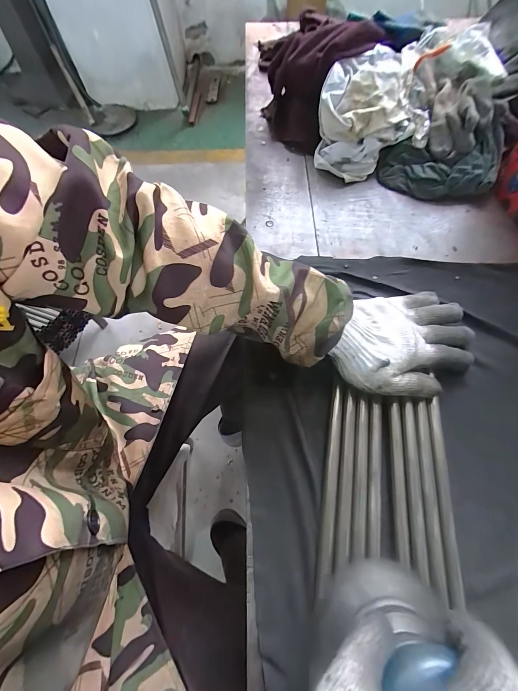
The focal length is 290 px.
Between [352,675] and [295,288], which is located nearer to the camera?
[352,675]

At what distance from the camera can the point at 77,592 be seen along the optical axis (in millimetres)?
224

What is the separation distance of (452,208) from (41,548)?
625 millimetres

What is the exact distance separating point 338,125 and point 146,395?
1.654ft

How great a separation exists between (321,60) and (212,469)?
1.006 m

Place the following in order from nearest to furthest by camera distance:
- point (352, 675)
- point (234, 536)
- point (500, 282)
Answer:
1. point (352, 675)
2. point (500, 282)
3. point (234, 536)

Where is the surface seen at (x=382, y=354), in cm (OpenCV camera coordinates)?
(12.4, 0.9, 29.4)

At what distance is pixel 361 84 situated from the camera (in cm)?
46.6

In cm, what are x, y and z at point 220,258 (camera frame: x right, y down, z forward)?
(-3.2, -7.2, 24.3)

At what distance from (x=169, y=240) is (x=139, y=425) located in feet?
0.871

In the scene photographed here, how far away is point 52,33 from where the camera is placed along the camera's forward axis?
4.325 ft

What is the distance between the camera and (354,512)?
0.284 meters

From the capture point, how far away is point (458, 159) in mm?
459

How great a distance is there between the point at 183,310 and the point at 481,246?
443 mm

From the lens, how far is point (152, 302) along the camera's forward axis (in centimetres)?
24.4

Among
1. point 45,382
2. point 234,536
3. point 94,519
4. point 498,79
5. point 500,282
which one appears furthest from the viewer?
point 234,536

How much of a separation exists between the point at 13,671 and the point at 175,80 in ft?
6.012

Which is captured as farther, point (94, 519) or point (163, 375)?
point (163, 375)

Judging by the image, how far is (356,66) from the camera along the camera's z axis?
49.9 centimetres

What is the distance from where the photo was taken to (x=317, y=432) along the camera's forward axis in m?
0.319

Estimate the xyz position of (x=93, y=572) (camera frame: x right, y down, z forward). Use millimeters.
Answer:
(-136, 187, 240)

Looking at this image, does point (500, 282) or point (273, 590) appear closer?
point (273, 590)

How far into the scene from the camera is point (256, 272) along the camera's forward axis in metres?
0.240
